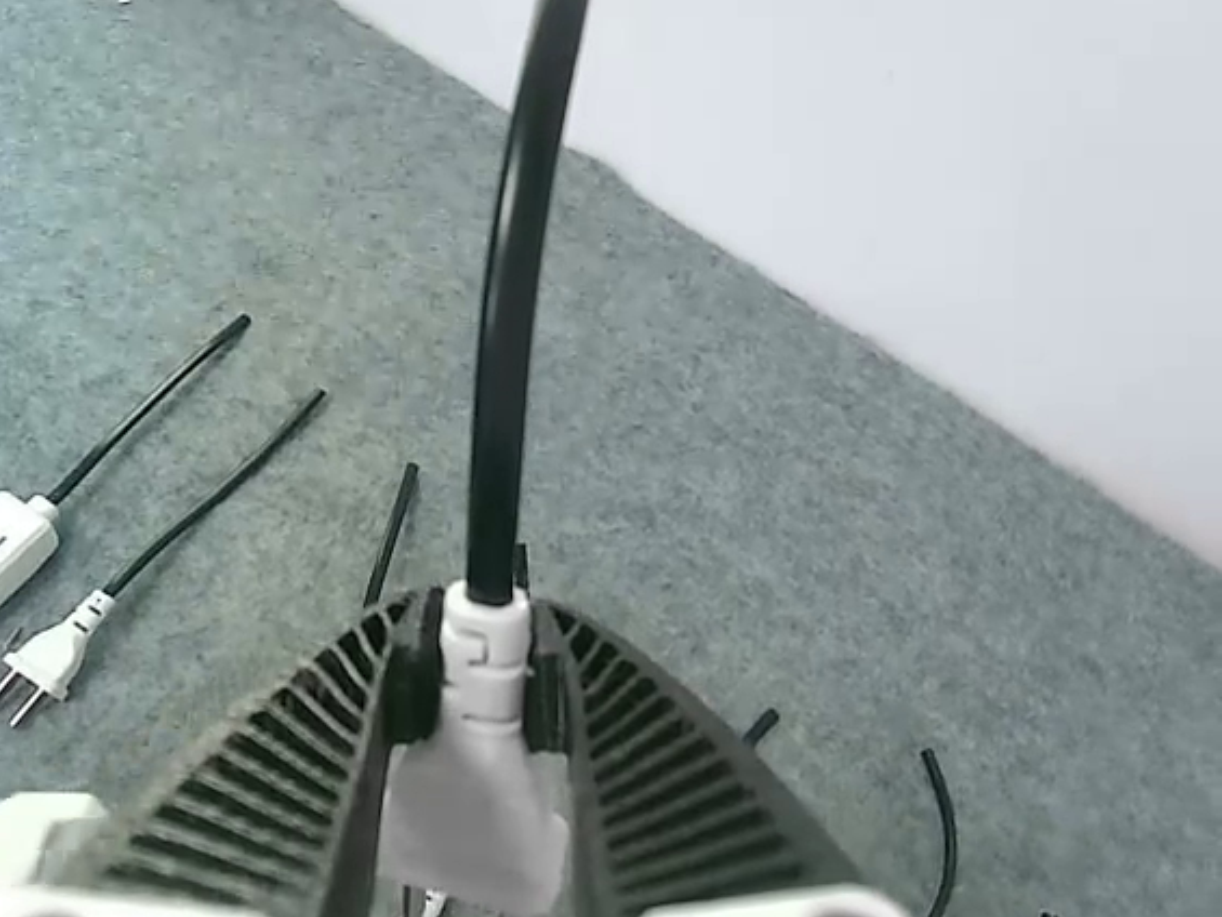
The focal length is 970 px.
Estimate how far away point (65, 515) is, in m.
0.397
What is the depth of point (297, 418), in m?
0.429
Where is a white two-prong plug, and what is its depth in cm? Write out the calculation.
Position in the image: (46, 662)
Opposite edges: (26, 642), (77, 669)
Apparent size = sqrt((77 - 26)^2 + (669 - 642)^2) = 58 px
True size ≈ 2.2 cm
Depth = focal length * true size / apparent size = 970 * 2.2 / 58 = 36.8 cm
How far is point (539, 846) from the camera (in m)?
0.137
